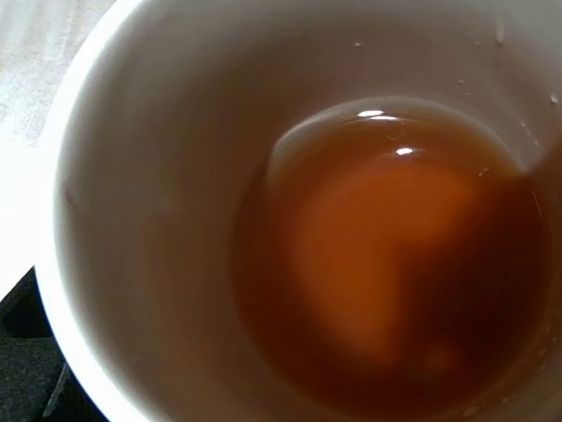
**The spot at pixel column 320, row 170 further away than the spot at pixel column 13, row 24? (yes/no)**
no

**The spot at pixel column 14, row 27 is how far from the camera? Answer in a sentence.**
The spot at pixel column 14, row 27 sits about 22.3 cm away.

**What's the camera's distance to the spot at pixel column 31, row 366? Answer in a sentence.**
I'd estimate 7.6 cm.

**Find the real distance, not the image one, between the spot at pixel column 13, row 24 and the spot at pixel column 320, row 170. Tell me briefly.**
16.0 cm or so.

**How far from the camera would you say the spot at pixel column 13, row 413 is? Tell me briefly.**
7.0 cm or so.

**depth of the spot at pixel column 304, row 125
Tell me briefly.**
Somewhere near 11.4 cm.

